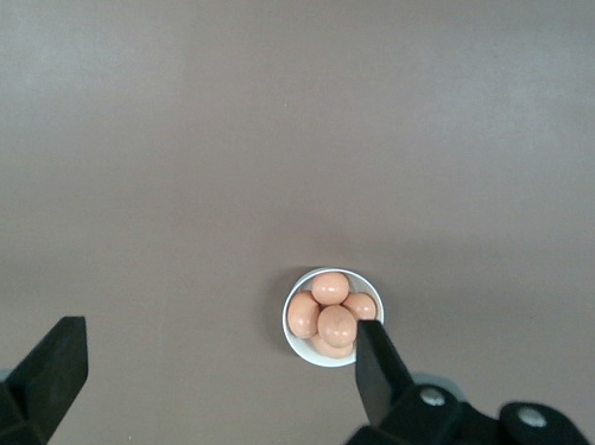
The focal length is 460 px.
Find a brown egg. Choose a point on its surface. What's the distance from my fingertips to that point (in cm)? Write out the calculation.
Where the fingertips would meet: at (225, 329), depth ≈ 16.4 cm
Brown egg: at (330, 287), depth ≈ 52.5 cm
Forward = object depth − fingertip depth = 52.5 − 16.4 = 36.1 cm
Right of the fingertips ≈ 9.7 cm
Down from the fingertips ≈ 8.4 cm
Distance = √(forward² + right² + down²) = √(36.1² + 9.7² + 8.4²) = 38.3 cm
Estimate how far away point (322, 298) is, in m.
0.526
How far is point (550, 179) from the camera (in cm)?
56.8
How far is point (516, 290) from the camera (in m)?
0.579
